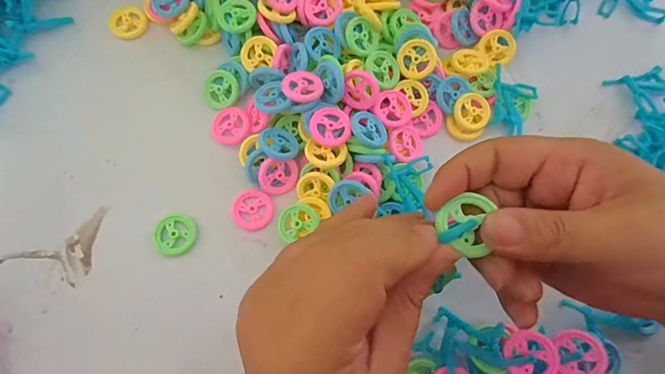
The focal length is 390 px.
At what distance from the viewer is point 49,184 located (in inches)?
11.32

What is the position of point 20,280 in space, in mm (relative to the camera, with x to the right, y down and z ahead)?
(-214, 64, 268)

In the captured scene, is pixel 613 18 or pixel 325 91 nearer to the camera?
pixel 325 91

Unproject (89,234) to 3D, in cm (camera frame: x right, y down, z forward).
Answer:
(-17.3, 3.4, 28.0)

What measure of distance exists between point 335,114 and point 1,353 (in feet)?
0.894

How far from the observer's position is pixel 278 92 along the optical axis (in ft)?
0.923

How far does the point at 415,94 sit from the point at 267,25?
0.127 metres

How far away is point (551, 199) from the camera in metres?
0.181

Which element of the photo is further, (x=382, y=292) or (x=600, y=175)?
(x=600, y=175)

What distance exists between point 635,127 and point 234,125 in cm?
32.2

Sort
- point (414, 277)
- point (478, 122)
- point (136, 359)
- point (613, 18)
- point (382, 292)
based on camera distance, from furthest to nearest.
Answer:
1. point (613, 18)
2. point (478, 122)
3. point (136, 359)
4. point (414, 277)
5. point (382, 292)

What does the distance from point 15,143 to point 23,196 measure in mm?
42

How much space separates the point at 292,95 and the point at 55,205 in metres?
0.190

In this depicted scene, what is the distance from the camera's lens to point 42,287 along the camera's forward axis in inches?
10.54

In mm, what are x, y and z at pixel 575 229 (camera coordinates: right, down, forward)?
(99, 17, 159)

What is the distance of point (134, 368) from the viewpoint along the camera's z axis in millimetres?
265

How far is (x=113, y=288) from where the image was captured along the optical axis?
0.903 ft

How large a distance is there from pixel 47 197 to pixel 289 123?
185 millimetres

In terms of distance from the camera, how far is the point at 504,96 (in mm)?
313

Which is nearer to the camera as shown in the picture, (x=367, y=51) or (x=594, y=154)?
(x=594, y=154)

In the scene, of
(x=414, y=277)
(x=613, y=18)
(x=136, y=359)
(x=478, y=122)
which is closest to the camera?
(x=414, y=277)

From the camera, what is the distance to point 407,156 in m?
0.300

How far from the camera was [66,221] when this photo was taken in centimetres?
28.1
